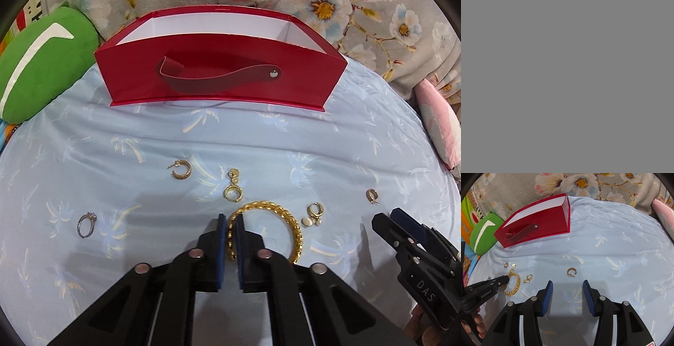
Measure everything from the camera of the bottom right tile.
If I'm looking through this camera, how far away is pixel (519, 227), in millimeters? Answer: 224mm
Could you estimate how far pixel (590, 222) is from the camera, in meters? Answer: 0.271m
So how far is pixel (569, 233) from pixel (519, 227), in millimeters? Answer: 173mm
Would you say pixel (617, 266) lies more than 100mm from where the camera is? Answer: yes
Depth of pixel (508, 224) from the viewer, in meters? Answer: 0.210m
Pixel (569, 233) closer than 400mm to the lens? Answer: yes
